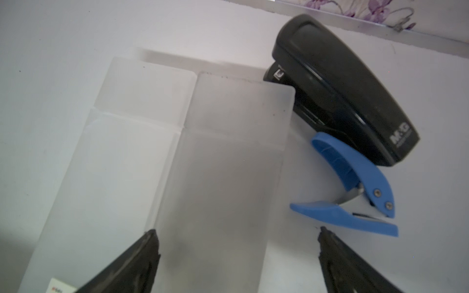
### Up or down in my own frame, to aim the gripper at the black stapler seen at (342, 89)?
Go up.

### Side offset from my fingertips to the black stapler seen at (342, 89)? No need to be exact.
6 cm right.

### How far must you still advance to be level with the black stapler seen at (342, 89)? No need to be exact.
Something like 4 cm.

